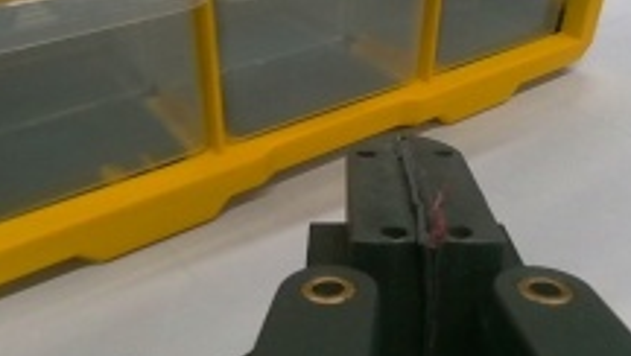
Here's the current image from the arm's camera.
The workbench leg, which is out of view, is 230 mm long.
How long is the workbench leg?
230 mm
Does the gap between the lens and the organizer seen at (13, 103) exceed 39 cm? Yes or no?
No.
How far away does the spot at (559, 205) sit from the point where this was shot?
28.4 cm.
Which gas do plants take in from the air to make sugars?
Carbon dioxide
How far is it from the spot at (559, 205) over to the organizer seen at (13, 103)?
22.6 cm.
Estimate the distance between the camera and the spot at (200, 13).
23.4 cm.
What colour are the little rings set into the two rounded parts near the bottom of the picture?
The little rings are a brassy gold colour.
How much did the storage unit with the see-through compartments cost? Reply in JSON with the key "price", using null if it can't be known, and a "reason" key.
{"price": null, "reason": "The photo doesn't show what it cost."}
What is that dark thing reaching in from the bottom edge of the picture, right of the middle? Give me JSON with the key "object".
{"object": "robot gripper"}
